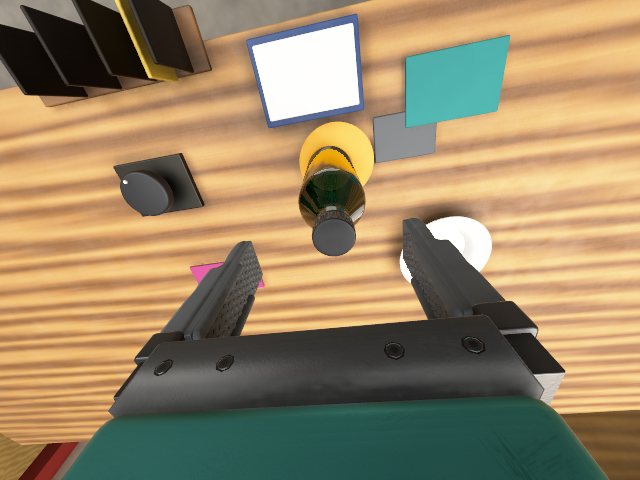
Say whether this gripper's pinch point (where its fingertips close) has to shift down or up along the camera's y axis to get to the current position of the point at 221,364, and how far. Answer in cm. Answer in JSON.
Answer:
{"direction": "down", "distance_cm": 2.6}

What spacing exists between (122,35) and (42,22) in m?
0.06

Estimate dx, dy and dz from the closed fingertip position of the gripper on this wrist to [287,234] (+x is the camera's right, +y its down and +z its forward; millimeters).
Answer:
(-63, -16, 266)

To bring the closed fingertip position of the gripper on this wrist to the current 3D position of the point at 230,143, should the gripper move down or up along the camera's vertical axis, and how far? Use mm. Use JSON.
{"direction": "up", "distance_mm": 147}

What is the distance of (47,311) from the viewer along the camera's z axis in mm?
530

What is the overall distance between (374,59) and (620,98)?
0.33 meters

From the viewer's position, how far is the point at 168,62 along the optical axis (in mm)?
247

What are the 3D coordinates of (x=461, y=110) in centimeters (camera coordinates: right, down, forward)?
(18.8, -17.2, 31.3)

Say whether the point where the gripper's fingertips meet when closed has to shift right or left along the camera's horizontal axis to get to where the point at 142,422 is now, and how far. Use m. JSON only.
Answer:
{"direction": "left", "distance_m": 0.043}

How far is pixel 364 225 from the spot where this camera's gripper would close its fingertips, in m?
0.27

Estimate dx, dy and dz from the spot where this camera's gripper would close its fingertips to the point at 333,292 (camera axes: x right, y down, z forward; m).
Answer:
(0.023, 0.102, 0.330)

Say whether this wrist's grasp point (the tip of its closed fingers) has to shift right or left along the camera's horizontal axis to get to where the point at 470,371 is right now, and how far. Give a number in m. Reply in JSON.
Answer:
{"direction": "right", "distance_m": 0.027}

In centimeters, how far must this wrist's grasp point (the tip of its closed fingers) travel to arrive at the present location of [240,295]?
5.9

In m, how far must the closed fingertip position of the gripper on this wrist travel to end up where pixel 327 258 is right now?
0.29

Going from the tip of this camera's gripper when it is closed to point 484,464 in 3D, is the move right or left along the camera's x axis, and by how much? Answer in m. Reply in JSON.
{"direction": "right", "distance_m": 0.021}

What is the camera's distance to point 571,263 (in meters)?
0.44

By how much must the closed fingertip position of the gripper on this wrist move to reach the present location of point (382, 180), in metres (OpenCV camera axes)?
(0.093, -0.099, 0.215)

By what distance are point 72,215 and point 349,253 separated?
0.49m

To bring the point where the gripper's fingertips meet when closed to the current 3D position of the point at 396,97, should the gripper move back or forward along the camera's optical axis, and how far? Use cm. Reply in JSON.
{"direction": "forward", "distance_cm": 16.0}

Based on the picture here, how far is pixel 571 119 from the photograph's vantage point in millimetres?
321
